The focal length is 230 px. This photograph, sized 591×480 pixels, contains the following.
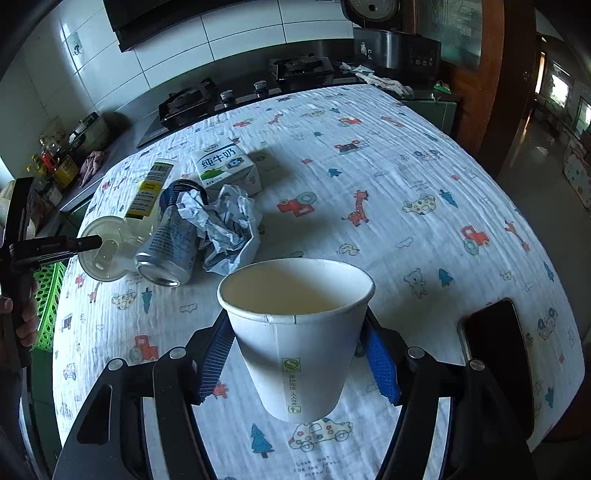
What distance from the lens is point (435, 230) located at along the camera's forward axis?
8.28 inches

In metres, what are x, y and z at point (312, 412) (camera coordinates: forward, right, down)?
(0.103, 0.010, 0.090)

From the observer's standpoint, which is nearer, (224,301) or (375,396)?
(224,301)

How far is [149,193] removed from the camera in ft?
0.775

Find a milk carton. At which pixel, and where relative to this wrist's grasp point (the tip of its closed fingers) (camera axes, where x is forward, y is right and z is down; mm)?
(229,166), offset (120, -78, -137)

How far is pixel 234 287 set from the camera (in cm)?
11.2

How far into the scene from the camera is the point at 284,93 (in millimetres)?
509

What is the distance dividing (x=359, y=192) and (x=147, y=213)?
0.251 metres

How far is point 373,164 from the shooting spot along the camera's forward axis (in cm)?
27.7

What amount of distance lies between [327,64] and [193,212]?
768mm

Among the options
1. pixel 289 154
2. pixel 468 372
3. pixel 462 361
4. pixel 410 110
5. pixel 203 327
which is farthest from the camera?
pixel 410 110

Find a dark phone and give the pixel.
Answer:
(495, 339)

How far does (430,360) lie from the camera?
6.4 cm

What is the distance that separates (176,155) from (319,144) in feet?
0.967

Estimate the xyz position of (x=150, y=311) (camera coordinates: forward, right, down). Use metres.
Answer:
(0.210, -0.160, 0.067)

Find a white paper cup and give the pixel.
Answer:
[295, 332]

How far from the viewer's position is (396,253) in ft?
0.672

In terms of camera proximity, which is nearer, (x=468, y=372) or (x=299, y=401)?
(x=468, y=372)

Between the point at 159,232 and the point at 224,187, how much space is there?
0.243 ft

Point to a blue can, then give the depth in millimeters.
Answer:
[170,240], 185 millimeters

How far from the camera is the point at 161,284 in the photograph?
0.693 feet
